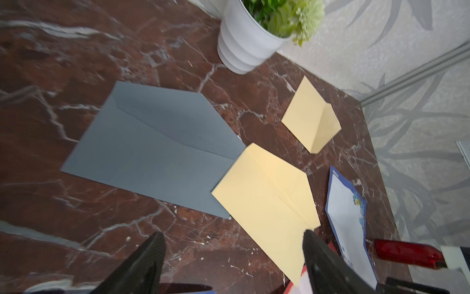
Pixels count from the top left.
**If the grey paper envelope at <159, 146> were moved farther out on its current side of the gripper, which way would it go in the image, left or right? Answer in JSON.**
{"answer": "left"}

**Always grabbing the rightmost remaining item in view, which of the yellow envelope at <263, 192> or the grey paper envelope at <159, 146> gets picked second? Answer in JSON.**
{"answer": "the grey paper envelope"}

